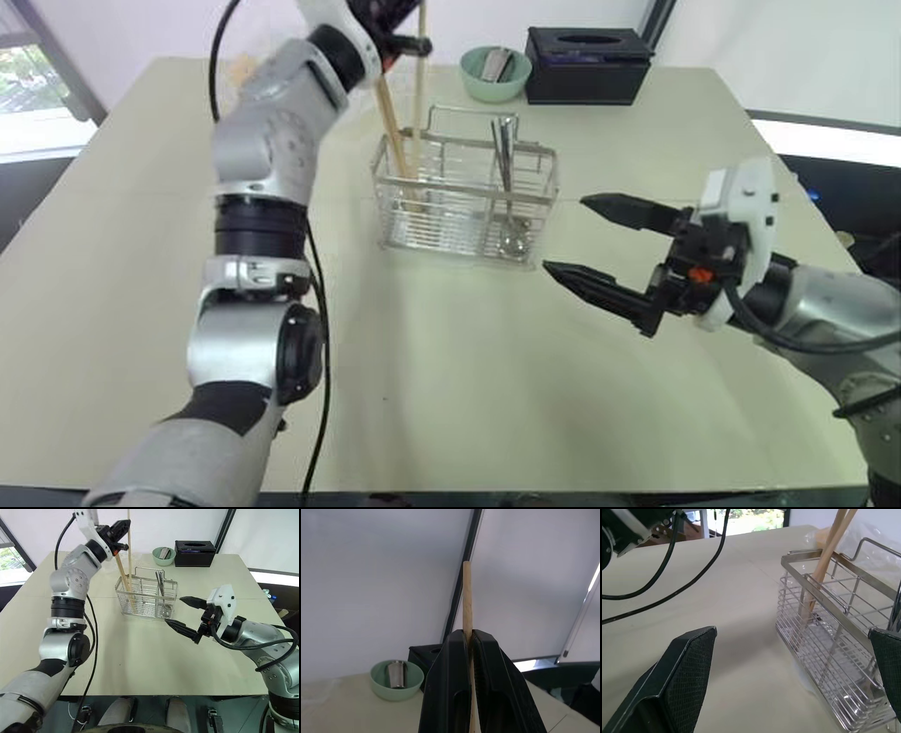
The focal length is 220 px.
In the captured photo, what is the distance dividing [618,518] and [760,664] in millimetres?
248

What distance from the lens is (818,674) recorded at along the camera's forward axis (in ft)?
1.003

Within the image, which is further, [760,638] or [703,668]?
[760,638]

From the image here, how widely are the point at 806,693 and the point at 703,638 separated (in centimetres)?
24.4

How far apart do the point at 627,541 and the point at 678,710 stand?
235 mm

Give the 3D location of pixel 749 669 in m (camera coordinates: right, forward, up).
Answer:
(-0.002, 0.326, -0.072)

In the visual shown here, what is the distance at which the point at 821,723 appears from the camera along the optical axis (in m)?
0.261

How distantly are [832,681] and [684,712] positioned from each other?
0.251 meters

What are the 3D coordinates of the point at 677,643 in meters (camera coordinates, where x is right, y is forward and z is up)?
(-0.025, 0.076, -0.008)

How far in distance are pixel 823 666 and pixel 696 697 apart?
0.265 meters

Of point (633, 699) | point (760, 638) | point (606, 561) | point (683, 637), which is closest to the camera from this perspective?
point (633, 699)

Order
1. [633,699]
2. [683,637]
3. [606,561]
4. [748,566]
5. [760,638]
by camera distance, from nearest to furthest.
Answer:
[633,699]
[683,637]
[606,561]
[760,638]
[748,566]

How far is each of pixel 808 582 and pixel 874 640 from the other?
166 millimetres

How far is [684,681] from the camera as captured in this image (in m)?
0.068

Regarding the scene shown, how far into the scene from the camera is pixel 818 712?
273 millimetres

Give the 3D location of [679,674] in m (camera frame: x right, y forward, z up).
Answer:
(-0.021, 0.065, -0.015)

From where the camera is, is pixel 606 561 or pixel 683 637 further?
pixel 606 561

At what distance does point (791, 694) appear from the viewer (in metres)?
0.295

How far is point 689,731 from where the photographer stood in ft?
0.235

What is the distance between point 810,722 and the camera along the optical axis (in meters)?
0.262

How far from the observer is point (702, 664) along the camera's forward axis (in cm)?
8.5

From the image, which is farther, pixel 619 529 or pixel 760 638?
pixel 760 638

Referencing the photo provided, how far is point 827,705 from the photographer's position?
0.276 metres
